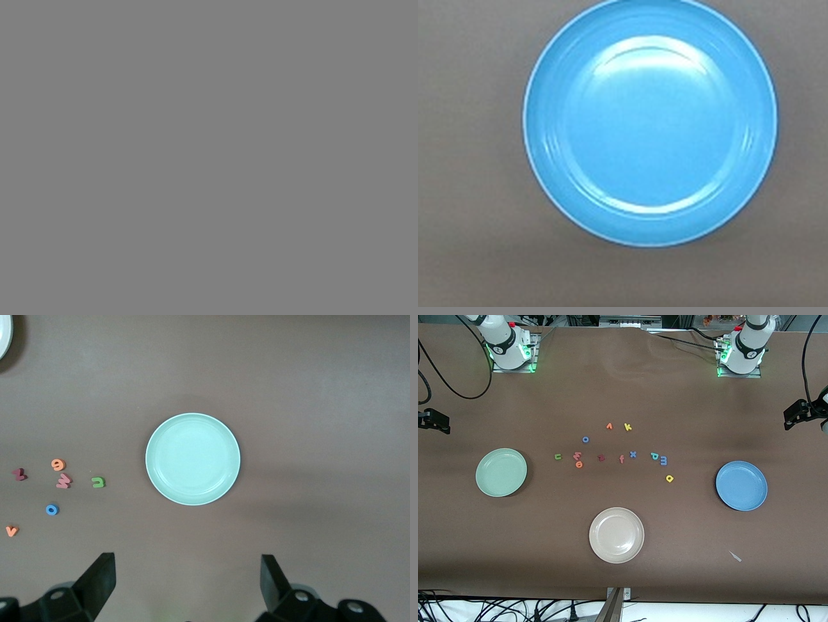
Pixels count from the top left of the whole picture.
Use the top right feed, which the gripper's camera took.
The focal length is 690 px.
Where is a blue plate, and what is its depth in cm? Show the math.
Location: (649, 123)
Opposite edges: (523, 119), (777, 119)
Size in the image = 777 - 523 = 254 px
Real size ~ 19.9 cm
Depth = focal length * real size / size in the image = 690 * 19.9 / 254 = 54.1 cm
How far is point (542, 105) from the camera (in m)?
0.545
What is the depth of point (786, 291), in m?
0.573
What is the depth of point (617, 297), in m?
0.574
